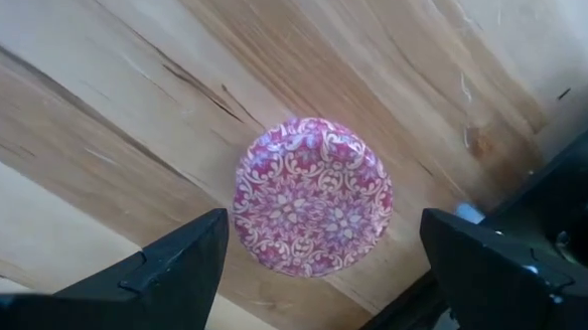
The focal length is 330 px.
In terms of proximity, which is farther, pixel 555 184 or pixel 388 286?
pixel 388 286

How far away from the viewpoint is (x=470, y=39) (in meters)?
0.161

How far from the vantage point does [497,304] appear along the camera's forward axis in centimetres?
7.1

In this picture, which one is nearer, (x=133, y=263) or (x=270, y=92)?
(x=133, y=263)

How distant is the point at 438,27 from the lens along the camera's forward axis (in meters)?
0.156

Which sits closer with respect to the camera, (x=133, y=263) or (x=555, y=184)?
(x=133, y=263)

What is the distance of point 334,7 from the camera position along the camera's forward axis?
145mm

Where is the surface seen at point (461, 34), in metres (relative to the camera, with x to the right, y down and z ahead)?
(0.083, -0.065, 0.159)

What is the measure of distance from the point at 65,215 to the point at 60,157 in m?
0.031

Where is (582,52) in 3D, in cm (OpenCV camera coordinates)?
(15.8, -6.2, 17.4)

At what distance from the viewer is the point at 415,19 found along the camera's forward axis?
0.153m

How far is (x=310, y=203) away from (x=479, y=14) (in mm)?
126

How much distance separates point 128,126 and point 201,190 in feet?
0.151

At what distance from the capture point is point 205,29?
14.0 centimetres

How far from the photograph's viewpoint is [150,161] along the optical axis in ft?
0.520

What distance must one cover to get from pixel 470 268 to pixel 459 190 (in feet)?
0.426

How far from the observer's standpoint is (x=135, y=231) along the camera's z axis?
0.172m

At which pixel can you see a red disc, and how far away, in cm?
(312, 196), 12.6 cm
